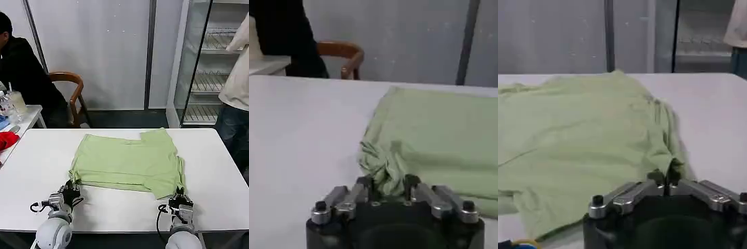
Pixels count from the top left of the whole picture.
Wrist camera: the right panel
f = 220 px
Operator: What is the depth value of the point at (708, 61)?
(1) 1.58 meters
(2) 0.43 meters
(3) 1.02 meters
(4) 0.66 meters
Robot: (1)
Operator: Tell me the distance from the camera to the point at (689, 138).
(1) 0.29 meters
(2) 0.53 meters
(3) 1.70 meters
(4) 0.94 meters
Robot: (1)
Operator: Any idea how far the point at (638, 48) is from the point at (690, 31)?
(1) 0.85 meters
(2) 0.43 meters
(3) 1.68 meters
Robot: (2)
Operator: distance camera the point at (556, 35)
(1) 0.79 meters
(2) 1.72 meters
Robot: (2)
Operator: Roughly how far is the point at (689, 138) from the point at (620, 26) in the actual scene?
(1) 1.61 meters
(2) 2.52 meters
(3) 0.65 meters
(4) 1.03 meters
Robot: (1)
